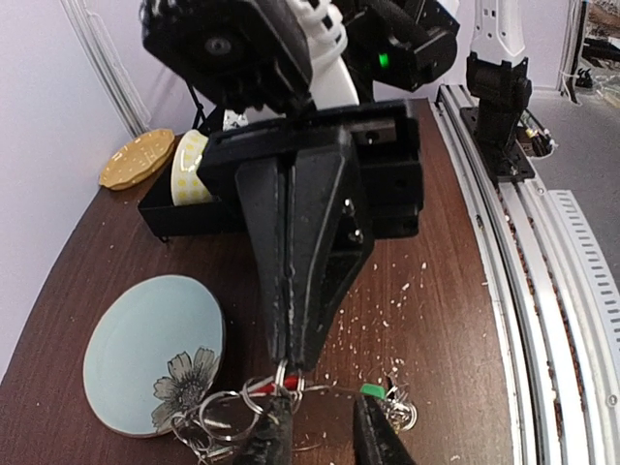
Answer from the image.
**How should I move, left or right, to get my gripper in line with the flower @ (181, 389)?**
left

**Looking down the gripper's axis, how far ahead of the tips is the flower @ (181, 389)?**
roughly 13.1 cm

